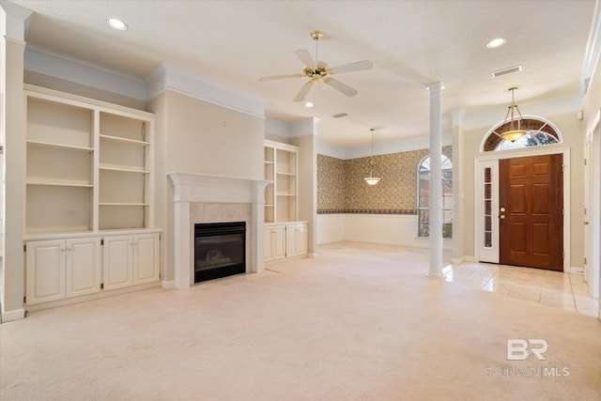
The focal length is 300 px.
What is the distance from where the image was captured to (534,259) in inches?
224

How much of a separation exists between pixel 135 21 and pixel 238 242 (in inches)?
135

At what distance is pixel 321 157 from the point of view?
30.9 ft

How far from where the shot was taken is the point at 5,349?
2461 mm

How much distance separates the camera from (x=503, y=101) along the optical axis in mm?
5543

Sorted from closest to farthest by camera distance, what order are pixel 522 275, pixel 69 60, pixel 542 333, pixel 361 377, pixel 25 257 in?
pixel 361 377
pixel 542 333
pixel 25 257
pixel 69 60
pixel 522 275

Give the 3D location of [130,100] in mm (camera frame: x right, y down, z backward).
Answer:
(-2587, -1511, -4605)

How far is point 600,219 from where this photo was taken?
3.28m

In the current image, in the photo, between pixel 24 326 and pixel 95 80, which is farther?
pixel 95 80

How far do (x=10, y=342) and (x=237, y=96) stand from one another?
4218mm

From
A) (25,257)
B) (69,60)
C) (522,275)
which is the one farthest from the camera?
(522,275)

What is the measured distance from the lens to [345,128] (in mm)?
7652

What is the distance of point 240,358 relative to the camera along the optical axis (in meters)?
2.35

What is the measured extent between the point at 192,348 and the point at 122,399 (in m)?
0.68

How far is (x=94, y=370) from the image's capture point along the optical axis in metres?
2.18

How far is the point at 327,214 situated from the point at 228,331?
22.8 feet

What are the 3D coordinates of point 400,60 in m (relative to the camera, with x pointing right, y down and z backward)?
(1.34, -1.88, -4.07)

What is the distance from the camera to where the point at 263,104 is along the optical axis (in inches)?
223

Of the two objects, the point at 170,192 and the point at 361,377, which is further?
the point at 170,192

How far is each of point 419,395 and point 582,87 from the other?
18.3 ft

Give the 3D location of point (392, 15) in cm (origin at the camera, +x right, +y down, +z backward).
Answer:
(94, -188, -309)

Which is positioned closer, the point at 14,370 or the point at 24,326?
the point at 14,370

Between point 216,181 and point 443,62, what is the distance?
3.71 m
